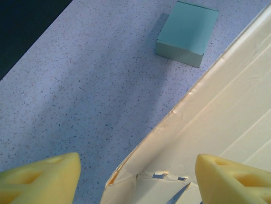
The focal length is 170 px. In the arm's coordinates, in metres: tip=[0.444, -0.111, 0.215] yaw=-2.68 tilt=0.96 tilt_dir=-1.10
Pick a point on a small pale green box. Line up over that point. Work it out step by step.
Small pale green box: at (187, 33)
Going straight down, the gripper lands at: (141, 179)
Offset right in the picture: about 0.104 m
Offset up in the picture: about 0.287 m
Picture right, in the arm's axes = (cos(yaw), sin(yaw)) = (cos(-2.68), sin(-2.68)) = (-0.895, -0.445)
Picture up, in the arm's axes = (-sin(yaw), cos(yaw)) = (0.445, -0.895)
Move = offset right * picture right + offset up * picture up = 0.104 * (-0.895, -0.445) + 0.287 * (0.445, -0.895) = (0.035, -0.303) m
Goal = tip + move = (0.444, -0.111) + (0.035, -0.303) = (0.479, -0.414) m
Length of the move = sqrt(0.035^2 + (-0.303)^2) = 0.305 m
Lined up already (within 0.02 m)? 0.305 >= 0.02, so no
